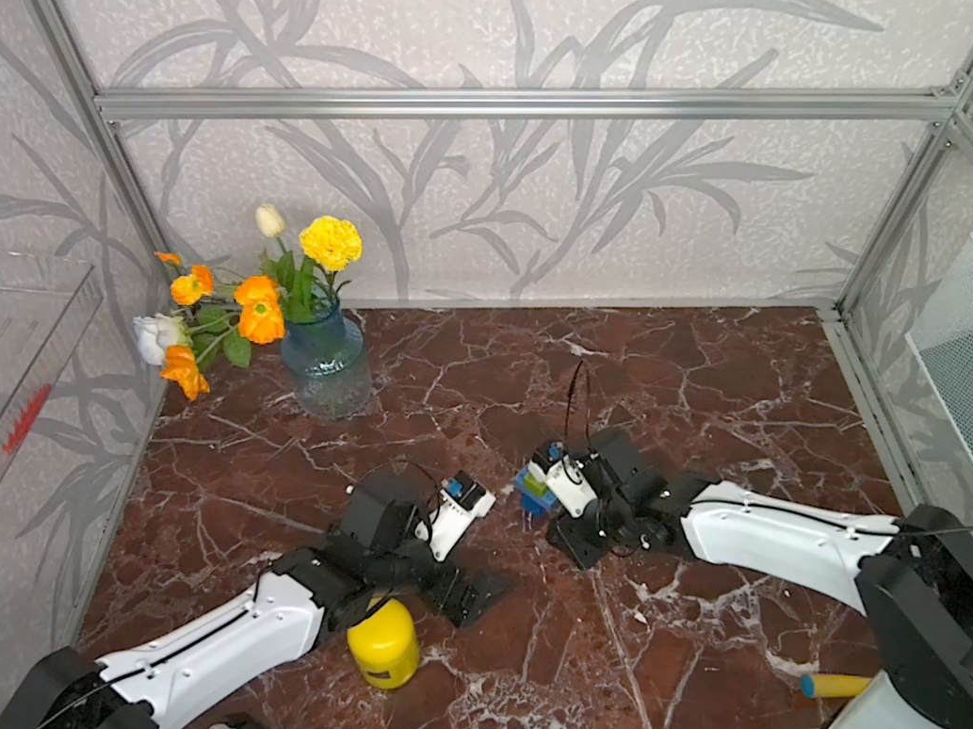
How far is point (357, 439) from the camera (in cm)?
106.4
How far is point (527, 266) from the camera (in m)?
1.22
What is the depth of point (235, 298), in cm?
71.2
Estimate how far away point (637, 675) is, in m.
0.84
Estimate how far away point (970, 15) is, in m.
0.89
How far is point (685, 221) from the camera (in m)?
1.16
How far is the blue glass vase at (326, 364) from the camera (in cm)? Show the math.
Actual span ≈ 11.1 cm
Opposite edges: (289, 375), (364, 354)
Apparent span = sqrt((364 - 289)^2 + (375 - 354)^2) = 78 px
Focal length ≈ 690 px
Depth = focal length * actual span / apparent span = 690 * 11.1 / 78 = 98.2 cm
